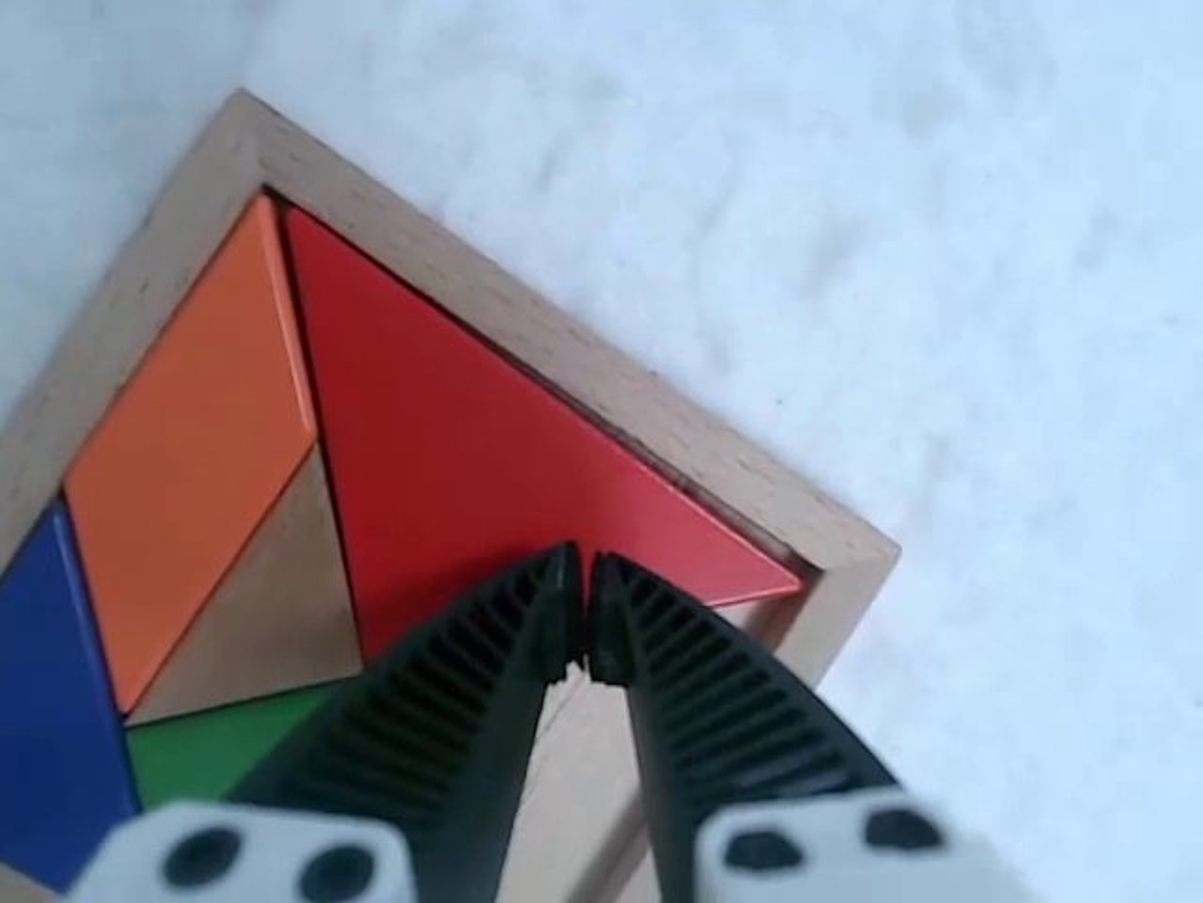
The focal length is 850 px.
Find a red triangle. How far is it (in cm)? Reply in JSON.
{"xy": [491, 471], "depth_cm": 13.3}
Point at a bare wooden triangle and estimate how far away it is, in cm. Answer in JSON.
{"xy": [262, 604], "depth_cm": 13.0}
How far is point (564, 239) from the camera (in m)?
0.137
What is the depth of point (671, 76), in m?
0.138
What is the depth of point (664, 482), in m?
0.136
